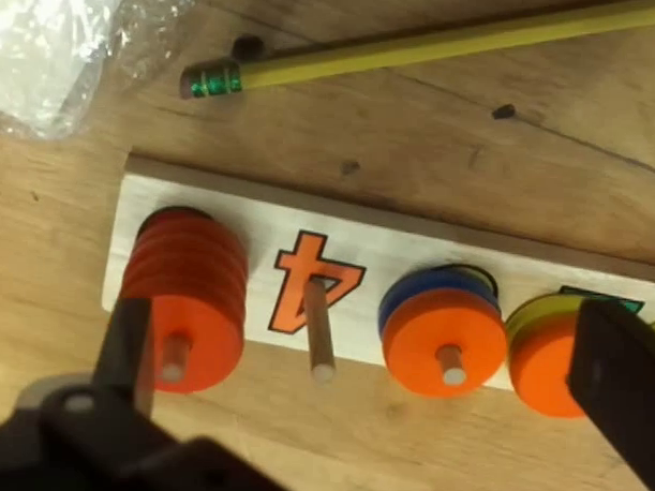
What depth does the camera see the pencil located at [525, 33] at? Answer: The depth is 0.221 metres.
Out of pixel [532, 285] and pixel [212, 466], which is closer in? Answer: Pixel [212, 466] is nearer.
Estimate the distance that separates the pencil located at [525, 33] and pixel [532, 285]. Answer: roughly 0.084 metres
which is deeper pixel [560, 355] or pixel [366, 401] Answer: It's pixel [366, 401].
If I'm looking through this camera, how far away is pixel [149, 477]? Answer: 0.090 metres, roughly.
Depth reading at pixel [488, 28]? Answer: Depth: 0.221 metres.
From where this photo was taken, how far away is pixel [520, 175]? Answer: It's about 0.254 metres away.
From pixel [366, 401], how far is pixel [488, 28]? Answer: approx 0.146 metres
